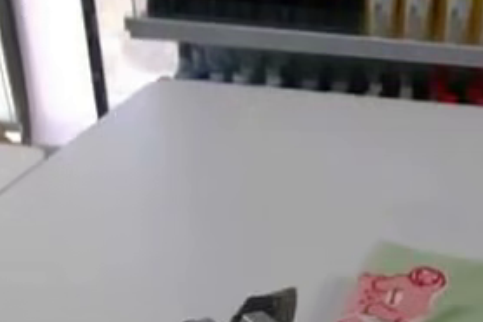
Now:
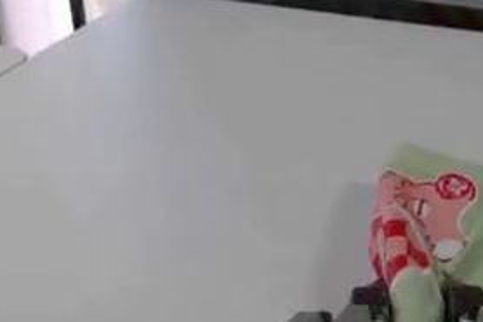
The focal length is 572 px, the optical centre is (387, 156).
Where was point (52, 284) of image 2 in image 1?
out of view
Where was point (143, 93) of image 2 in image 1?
[151, 189]
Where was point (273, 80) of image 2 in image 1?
[273, 169]
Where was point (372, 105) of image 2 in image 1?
[365, 191]
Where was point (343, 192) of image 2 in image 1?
[332, 286]
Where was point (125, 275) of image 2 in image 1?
out of view
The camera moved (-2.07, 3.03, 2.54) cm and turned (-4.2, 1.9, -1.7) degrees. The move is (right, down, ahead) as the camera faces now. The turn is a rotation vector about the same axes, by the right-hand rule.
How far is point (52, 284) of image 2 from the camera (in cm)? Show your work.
Same point in image 1: out of view, so can't triangulate
Estimated depth: about 22.7 cm
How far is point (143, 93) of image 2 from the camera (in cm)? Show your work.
Same point in image 1: (151, 189)
Lens distortion: small
With the camera's turn undone = (151, 189) rotated by (4.2, -1.9, 1.7) degrees = (128, 140)
Parallax in y = 140 - 93 = 47 px
Pixels from centre = 140 - 156 = -16 px
Depth = (focal length * move down - pixels from centre * move ahead) / parallax = (572 * 3.03 - (-16) * 2.54) / 47 = (1733.16 - (-40.64)) / 47 = 1773.8 / 47 = 37.7 cm
